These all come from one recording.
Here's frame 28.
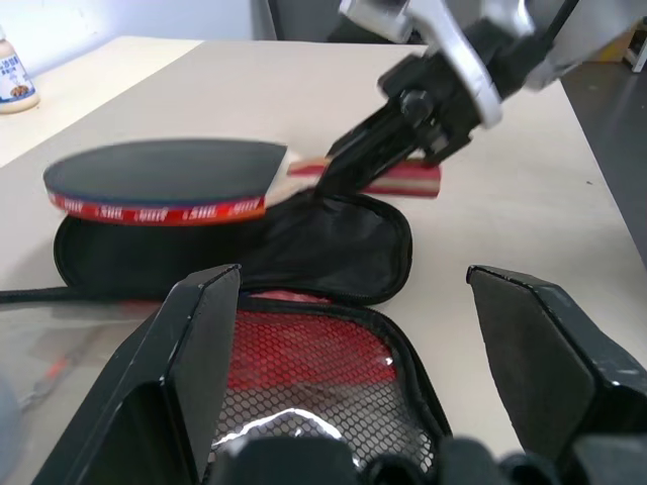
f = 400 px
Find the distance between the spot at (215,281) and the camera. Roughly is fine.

I'd estimate 8cm.

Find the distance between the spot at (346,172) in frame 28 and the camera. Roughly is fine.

Approximately 23cm.

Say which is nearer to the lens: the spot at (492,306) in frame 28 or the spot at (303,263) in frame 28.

The spot at (492,306) in frame 28 is nearer.

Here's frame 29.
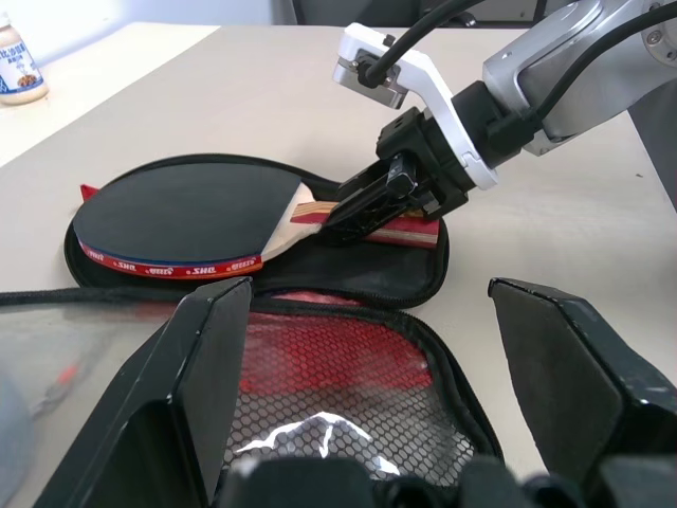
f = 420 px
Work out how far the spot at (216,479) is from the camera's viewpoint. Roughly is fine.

About 7cm.

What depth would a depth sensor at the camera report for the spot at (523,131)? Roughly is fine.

Estimated at 21cm.

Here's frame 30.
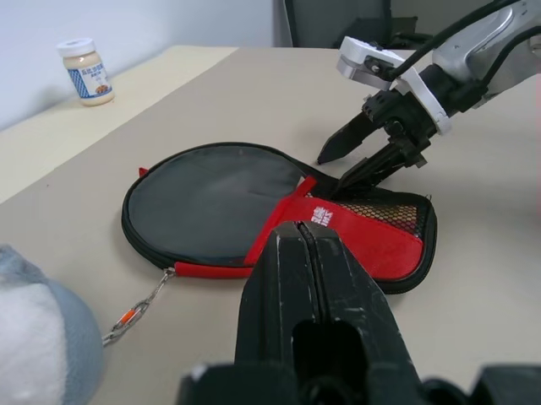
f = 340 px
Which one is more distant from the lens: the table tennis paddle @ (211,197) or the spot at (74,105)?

The spot at (74,105) is more distant.

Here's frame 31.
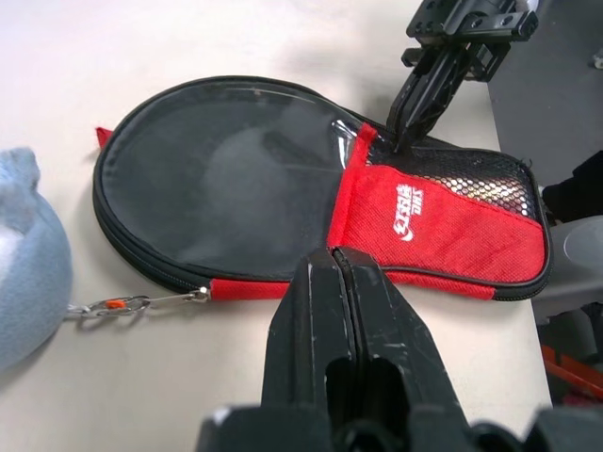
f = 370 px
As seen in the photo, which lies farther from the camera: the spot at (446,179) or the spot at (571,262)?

The spot at (571,262) sits farther back.

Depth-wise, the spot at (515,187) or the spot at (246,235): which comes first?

The spot at (246,235).

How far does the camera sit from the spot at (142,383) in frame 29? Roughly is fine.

I'd estimate 6cm.

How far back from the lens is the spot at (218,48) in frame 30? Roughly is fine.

80cm or so.

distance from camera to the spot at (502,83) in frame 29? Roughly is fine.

The spot at (502,83) in frame 29 sits about 21cm away.

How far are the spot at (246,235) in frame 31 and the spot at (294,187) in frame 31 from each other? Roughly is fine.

It comes to 5cm.

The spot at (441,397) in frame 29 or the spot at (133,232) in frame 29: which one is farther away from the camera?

The farther one is the spot at (133,232) in frame 29.

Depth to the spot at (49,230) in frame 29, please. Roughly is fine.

About 32cm from the camera.

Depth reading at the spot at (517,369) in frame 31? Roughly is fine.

I'd say 19cm.

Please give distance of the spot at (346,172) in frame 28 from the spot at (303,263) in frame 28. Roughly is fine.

Just about 8cm.

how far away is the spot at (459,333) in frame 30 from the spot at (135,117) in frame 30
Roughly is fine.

approx 51cm

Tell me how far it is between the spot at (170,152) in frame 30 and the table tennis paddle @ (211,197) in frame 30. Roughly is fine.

I'd say 12cm.

